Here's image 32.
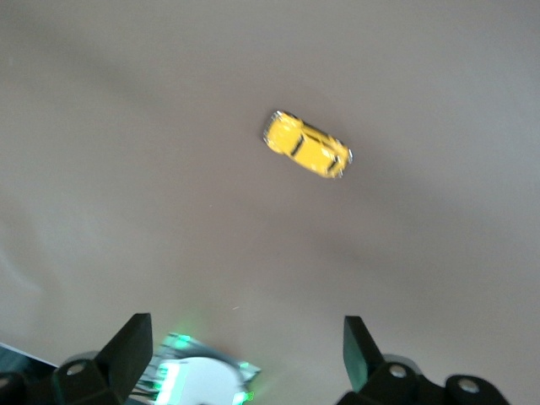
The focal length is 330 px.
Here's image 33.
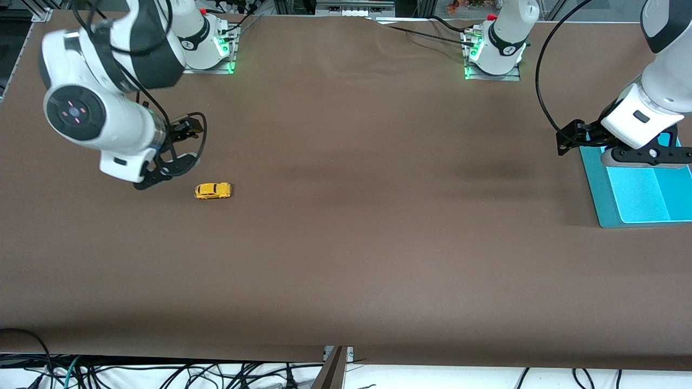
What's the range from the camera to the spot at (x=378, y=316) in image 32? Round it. around 54 centimeters
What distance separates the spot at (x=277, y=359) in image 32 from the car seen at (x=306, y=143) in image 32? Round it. around 43 centimeters
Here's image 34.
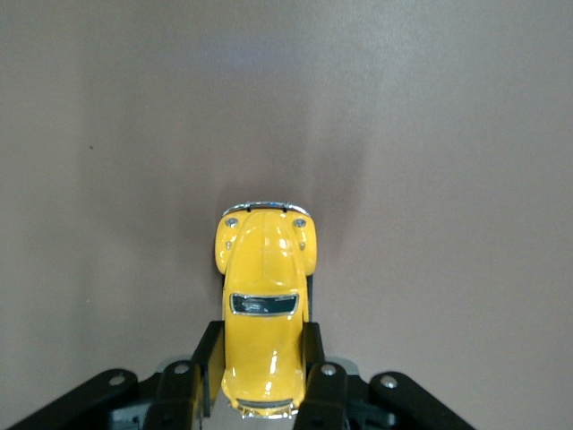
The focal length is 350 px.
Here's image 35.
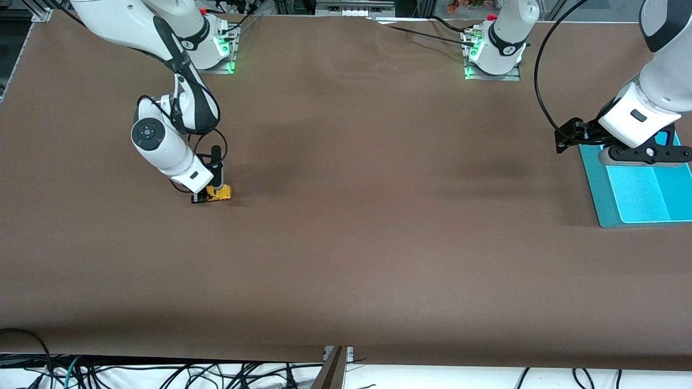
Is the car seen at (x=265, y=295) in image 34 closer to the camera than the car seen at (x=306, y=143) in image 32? yes
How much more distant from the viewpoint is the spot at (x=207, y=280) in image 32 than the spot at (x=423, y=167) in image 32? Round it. around 12 centimeters
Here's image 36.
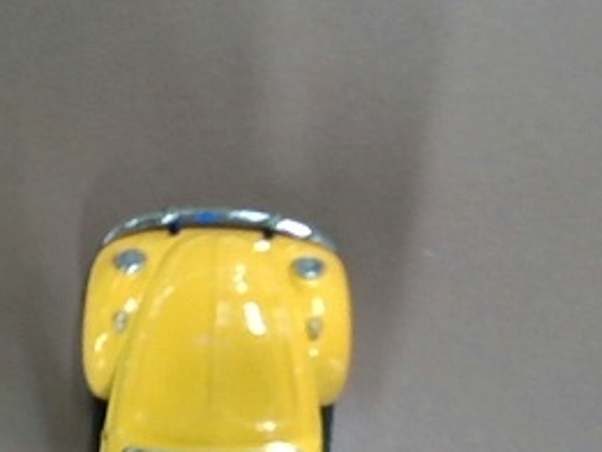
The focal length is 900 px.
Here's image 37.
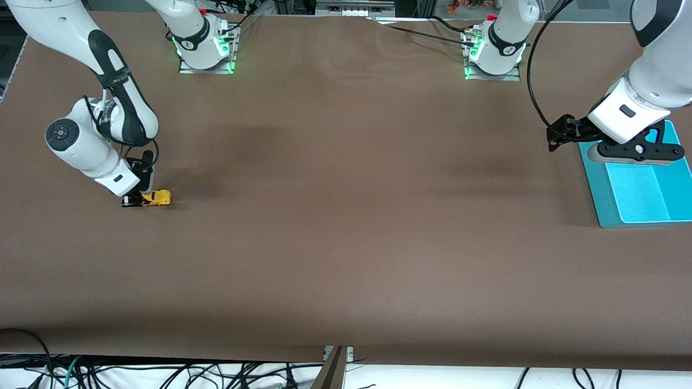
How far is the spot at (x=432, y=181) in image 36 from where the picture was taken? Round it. around 17 centimeters
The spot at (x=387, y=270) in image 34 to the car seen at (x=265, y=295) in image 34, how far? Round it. around 6 centimeters
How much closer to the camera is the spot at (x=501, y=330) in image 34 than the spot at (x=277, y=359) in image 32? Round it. 44 centimeters
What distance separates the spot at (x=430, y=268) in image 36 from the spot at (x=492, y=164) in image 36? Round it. around 2 centimeters
